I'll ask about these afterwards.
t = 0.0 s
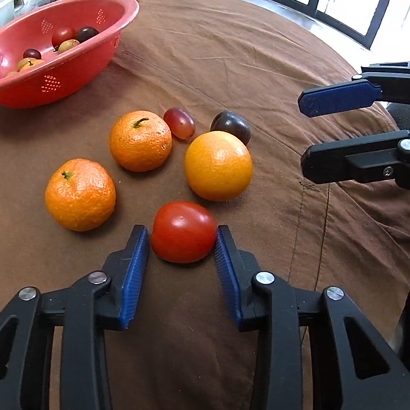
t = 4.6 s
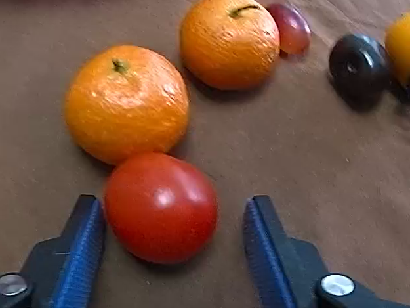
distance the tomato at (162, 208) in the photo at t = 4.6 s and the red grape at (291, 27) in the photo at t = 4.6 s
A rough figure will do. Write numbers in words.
One hundred millimetres
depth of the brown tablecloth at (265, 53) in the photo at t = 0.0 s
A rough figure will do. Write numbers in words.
Two hundred thirty-two millimetres
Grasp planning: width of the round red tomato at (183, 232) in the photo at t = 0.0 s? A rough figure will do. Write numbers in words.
Thirty-one millimetres
